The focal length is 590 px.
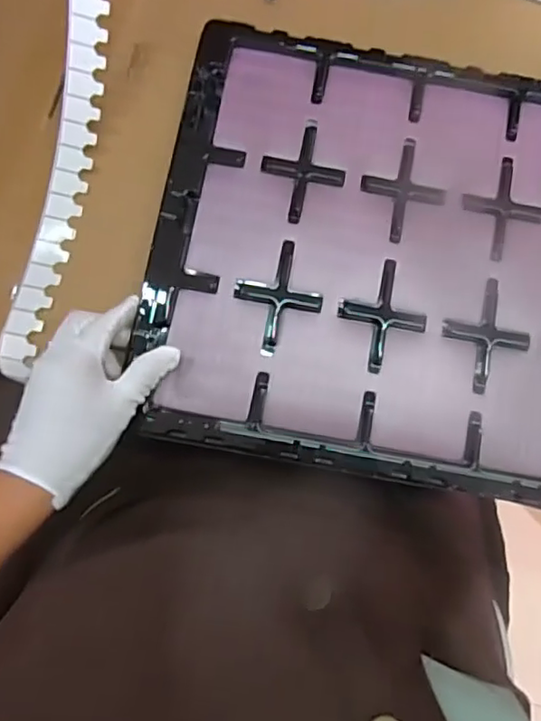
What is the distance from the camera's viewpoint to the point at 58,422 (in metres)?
0.397

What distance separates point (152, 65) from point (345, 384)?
32.1 cm

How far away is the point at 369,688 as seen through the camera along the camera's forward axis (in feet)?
0.891

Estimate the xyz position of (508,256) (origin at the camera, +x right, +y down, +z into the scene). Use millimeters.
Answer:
(190, -83, 456)

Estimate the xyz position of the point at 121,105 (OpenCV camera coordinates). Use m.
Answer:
(-0.127, -0.218, 0.494)

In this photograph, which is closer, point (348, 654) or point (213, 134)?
point (348, 654)

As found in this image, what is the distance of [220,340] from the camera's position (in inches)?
17.94

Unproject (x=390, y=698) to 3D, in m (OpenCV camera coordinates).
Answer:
(0.052, 0.142, 0.267)

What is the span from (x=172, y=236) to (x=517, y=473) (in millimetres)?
316

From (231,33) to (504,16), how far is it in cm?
24.7

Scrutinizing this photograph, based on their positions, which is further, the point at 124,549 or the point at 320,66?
the point at 320,66

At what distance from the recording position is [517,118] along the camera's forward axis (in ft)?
1.514

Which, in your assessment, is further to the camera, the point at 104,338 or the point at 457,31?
the point at 457,31

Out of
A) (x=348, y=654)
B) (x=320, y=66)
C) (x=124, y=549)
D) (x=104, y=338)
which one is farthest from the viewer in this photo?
(x=320, y=66)

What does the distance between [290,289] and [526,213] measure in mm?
201

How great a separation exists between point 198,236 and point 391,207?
0.509 ft

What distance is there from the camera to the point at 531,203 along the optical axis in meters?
0.459

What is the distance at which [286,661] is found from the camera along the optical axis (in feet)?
0.934

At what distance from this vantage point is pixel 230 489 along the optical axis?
407 millimetres

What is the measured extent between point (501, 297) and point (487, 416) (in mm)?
93

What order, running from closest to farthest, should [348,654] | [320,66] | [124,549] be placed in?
[348,654] → [124,549] → [320,66]

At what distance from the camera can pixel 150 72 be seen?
1.637ft

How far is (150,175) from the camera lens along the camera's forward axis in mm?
502
